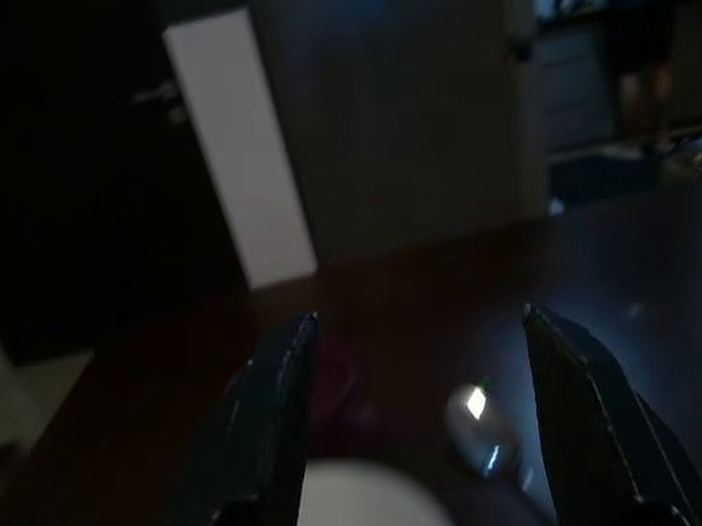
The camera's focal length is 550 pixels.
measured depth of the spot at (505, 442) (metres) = 0.359
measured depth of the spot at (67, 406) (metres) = 0.584
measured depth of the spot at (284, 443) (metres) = 0.079
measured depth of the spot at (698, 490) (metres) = 0.064
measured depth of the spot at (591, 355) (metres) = 0.084
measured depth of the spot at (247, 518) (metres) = 0.067
